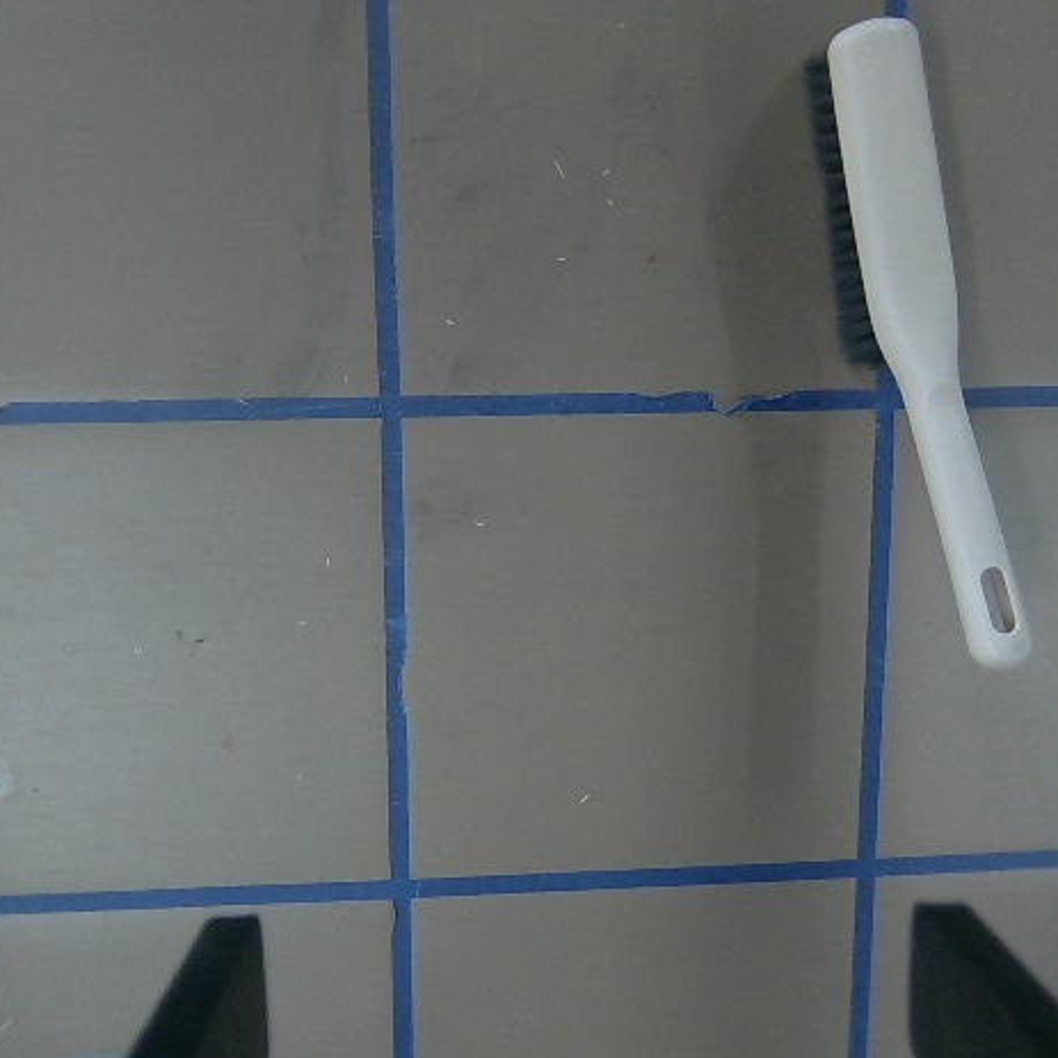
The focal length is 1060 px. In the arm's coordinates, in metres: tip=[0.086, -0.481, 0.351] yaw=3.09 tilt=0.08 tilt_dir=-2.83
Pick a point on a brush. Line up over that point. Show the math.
Brush: pixel (869, 90)
Spot straight below the gripper: (479, 617)
Error right in the image: about 0.168 m
Error up in the image: about 0.226 m
Image right, in the arm's axes = (cos(yaw), sin(yaw)) = (cos(3.09), sin(3.09)) = (-0.999, 0.052)
Image up, in the arm's axes = (-sin(yaw), cos(yaw)) = (-0.052, -0.999)
Move = error right * image right + error up * image up = 0.168 * (-0.999, 0.052) + 0.226 * (-0.052, -0.999) = (-0.180, -0.217) m
Target = tip + move = (0.086, -0.481) + (-0.180, -0.217) = (-0.094, -0.698) m
Distance to move = sqrt((-0.180)^2 + (-0.217)^2) = 0.282 m
Lined up already (within 0.02 m)? 0.282 >= 0.02, so no
